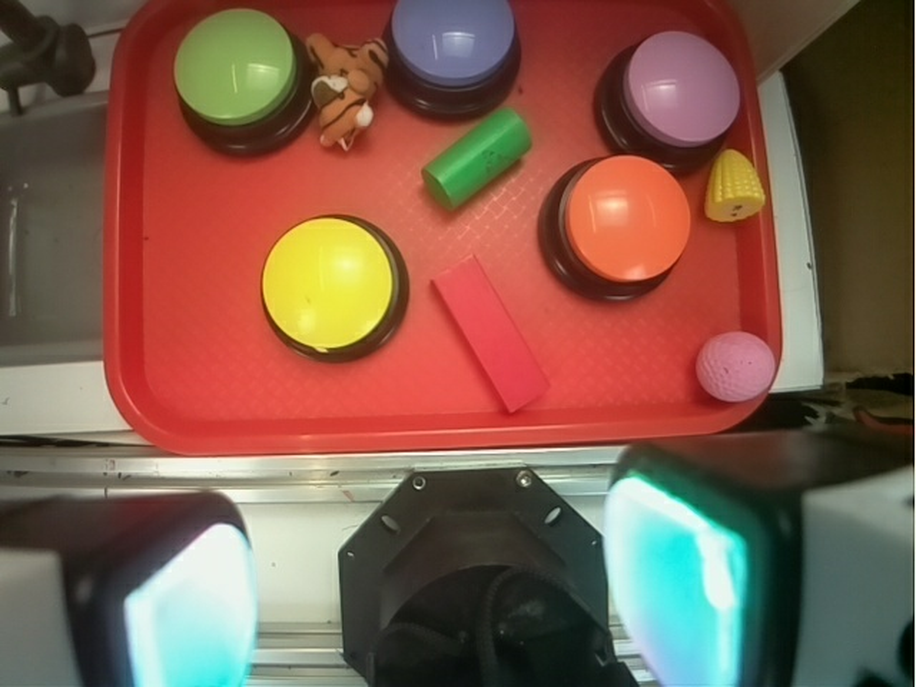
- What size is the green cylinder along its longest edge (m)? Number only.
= 0.067
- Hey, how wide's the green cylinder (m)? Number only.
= 0.029
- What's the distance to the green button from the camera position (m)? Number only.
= 0.261
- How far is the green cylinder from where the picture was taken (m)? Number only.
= 0.266
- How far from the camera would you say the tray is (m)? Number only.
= 0.286
